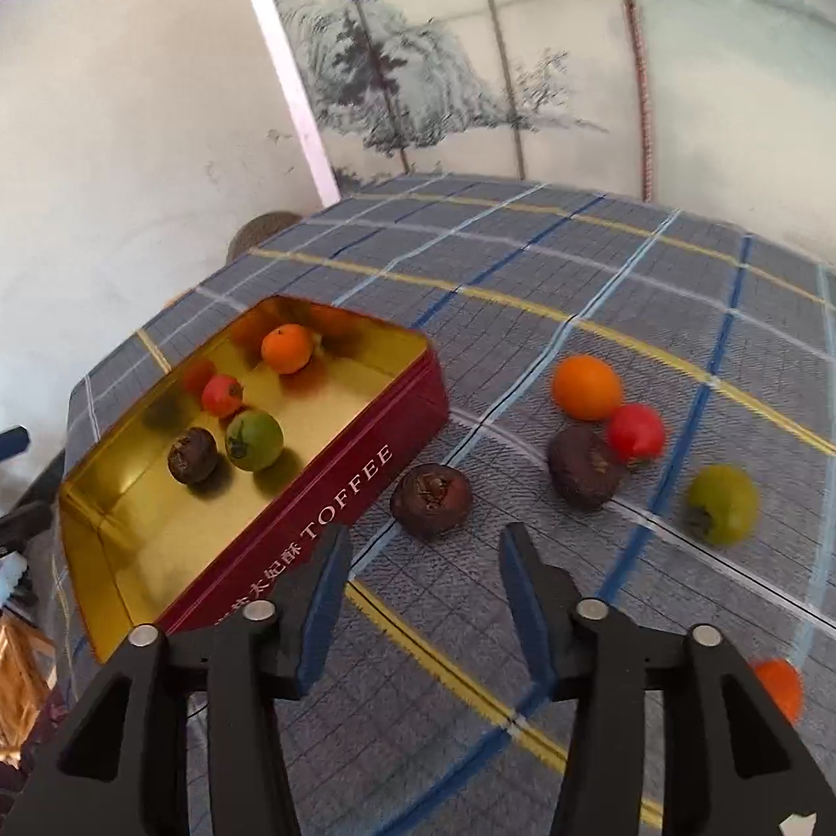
Could you tell me the width of the dark brown wrinkled fruit at column 431, row 499 (cm)? Roughly is fine.
The physical width of the dark brown wrinkled fruit at column 431, row 499 comes out to 3cm.
What's the z-distance of the green fruit at column 253, row 434 from the camera (cm)? Roughly is fine.
The green fruit at column 253, row 434 appears at a camera distance of 21cm.
camera to the dark brown wrinkled fruit at column 431, row 499 distance pls
(in cm) Roughly is fine.
From where the picture was taken, the dark brown wrinkled fruit at column 431, row 499 is about 18cm away.
